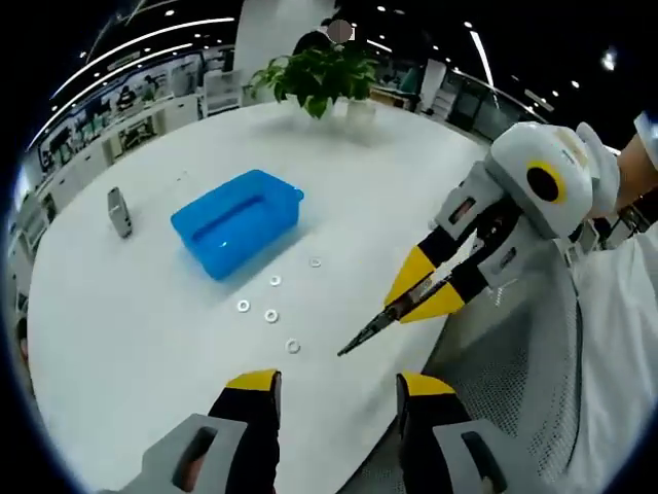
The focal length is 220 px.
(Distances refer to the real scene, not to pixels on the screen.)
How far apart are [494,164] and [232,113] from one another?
42.08 inches

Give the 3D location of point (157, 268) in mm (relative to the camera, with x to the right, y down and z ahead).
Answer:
(-269, 0, 235)

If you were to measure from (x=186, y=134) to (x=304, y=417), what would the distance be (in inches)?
36.74

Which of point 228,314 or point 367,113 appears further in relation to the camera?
point 367,113

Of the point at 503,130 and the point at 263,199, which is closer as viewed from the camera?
the point at 263,199

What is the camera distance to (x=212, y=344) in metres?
0.20

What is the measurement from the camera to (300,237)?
31.0cm

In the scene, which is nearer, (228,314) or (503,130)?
(228,314)

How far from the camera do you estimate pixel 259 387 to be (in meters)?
0.08

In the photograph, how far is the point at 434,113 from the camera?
472.9 centimetres

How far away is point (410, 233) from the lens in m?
0.36

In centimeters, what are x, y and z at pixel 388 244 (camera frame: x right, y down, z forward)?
(7.3, -3.6, 33.0)

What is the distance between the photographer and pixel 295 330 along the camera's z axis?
22.7 centimetres

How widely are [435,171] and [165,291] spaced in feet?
2.29

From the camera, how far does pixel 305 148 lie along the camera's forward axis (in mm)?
505

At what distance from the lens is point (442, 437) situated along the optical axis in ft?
0.17

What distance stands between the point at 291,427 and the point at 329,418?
0.04 m
